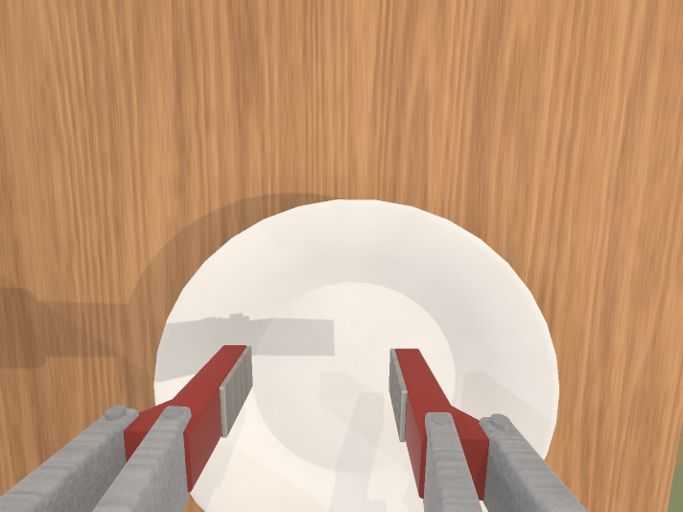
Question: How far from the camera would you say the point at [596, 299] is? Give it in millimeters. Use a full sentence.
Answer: The distance from the camera to the point at [596, 299] is 163 mm.

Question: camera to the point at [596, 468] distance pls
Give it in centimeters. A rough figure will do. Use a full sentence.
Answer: The point at [596, 468] lies at roughly 18 cm from the camera.

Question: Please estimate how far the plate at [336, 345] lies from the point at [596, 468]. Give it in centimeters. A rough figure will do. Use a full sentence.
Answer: The plate at [336, 345] and the point at [596, 468] are 15 cm apart.

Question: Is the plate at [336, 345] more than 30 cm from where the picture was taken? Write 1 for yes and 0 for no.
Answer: 0

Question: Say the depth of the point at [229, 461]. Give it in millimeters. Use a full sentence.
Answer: Measured from the camera, the point at [229, 461] is 163 mm away.

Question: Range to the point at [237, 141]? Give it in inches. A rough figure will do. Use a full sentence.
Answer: From where the picture was taken, the point at [237, 141] is about 6 in away.

